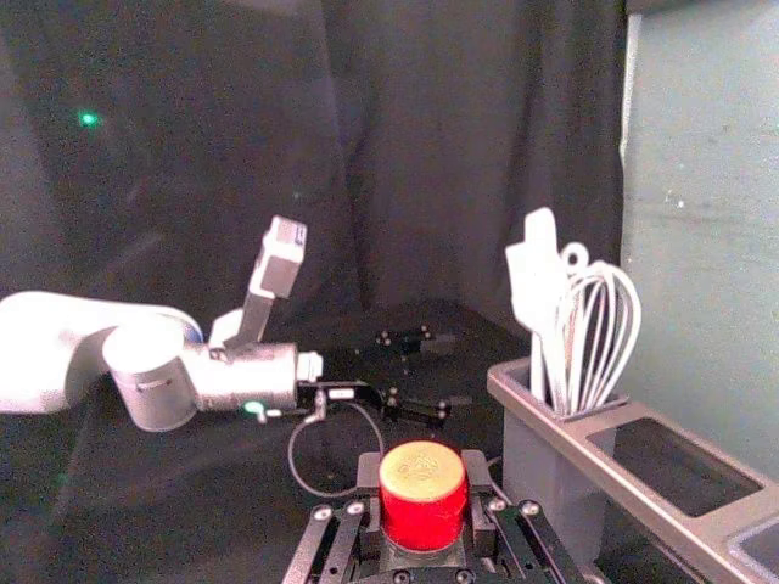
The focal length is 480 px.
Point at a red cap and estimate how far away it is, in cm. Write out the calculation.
Position in the image: (422, 492)
Endpoints: (423, 441), (423, 551)
Span in the image = 551 - 441 = 110 px
True span ≈ 3.0 cm
Depth = focal length * true span / span in the image = 480 * 3.0 / 110 = 13.1 cm
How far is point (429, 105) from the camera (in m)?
0.798
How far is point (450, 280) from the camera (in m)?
0.919
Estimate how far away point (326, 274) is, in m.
0.837
